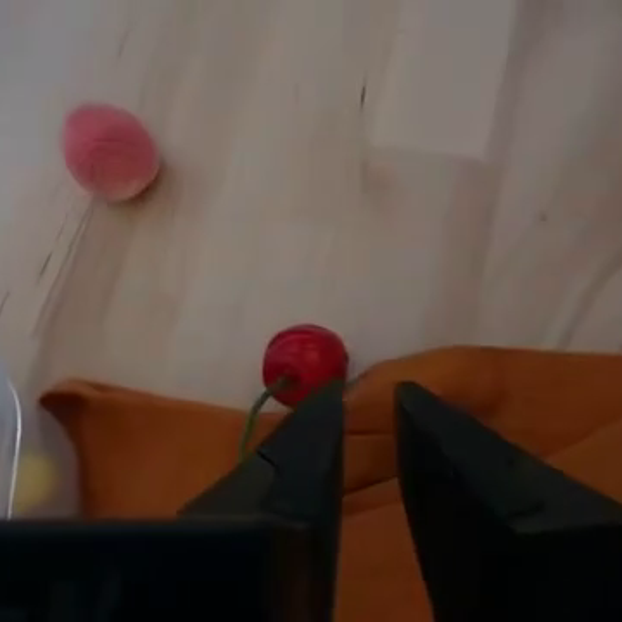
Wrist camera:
fingertip-to-cherry at (304, 360) distance (inches):
1.9
